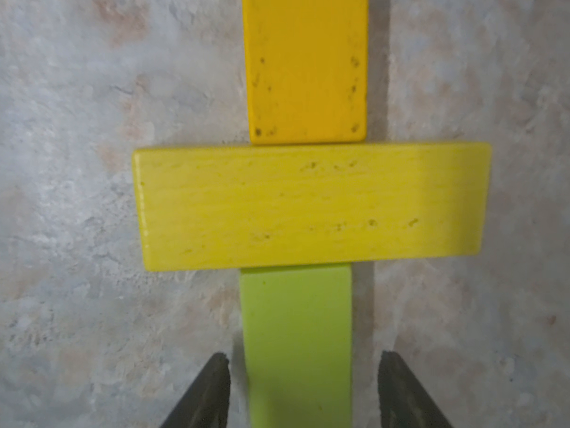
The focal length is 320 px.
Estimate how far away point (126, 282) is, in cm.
9.9
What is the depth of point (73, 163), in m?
0.091
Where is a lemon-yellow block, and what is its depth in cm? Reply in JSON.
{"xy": [296, 205], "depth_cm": 8.3}
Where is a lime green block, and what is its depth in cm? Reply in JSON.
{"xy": [296, 301], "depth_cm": 8.2}
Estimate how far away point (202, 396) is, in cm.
7.5
